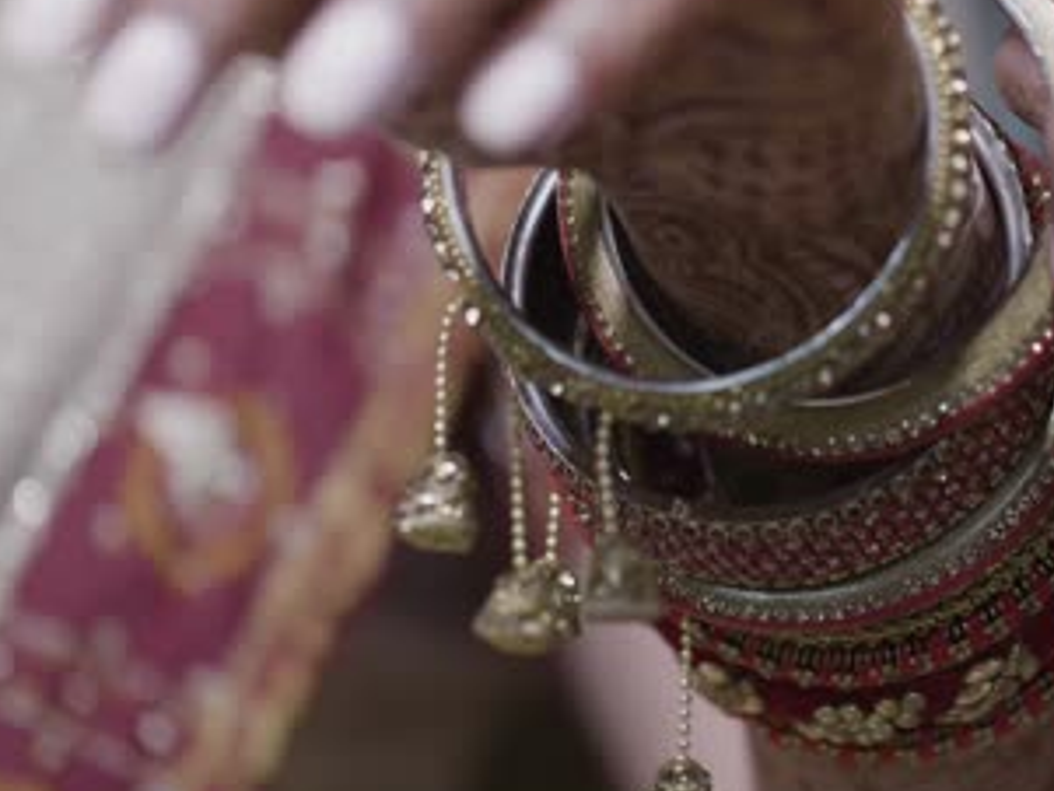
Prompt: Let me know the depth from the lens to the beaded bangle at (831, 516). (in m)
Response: Approximately 0.41 m

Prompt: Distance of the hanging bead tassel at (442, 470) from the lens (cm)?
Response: Approximately 41 cm

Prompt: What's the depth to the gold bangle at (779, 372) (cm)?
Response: Approximately 38 cm

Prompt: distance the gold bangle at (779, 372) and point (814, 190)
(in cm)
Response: Approximately 2 cm

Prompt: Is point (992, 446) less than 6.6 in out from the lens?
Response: No

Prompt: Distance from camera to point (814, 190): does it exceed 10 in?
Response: Yes

